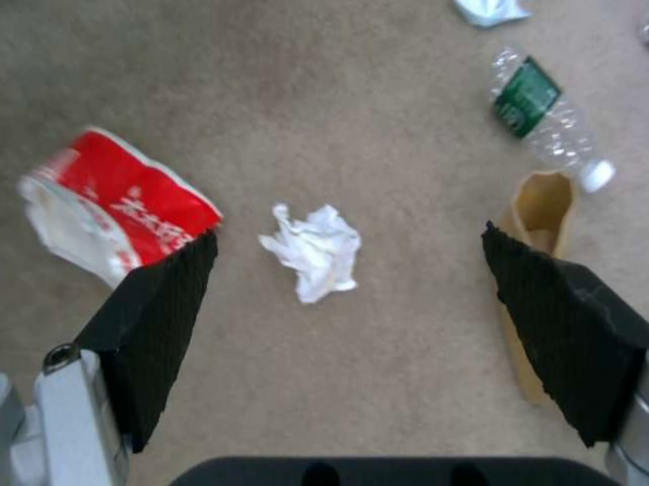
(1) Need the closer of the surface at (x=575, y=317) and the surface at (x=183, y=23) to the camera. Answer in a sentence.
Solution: The closer one is the surface at (x=575, y=317).
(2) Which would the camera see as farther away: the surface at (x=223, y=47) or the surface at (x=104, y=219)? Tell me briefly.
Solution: The surface at (x=223, y=47), I'd say.
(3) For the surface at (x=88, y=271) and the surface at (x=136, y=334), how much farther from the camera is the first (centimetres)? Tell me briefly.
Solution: About 23.5 cm further away.
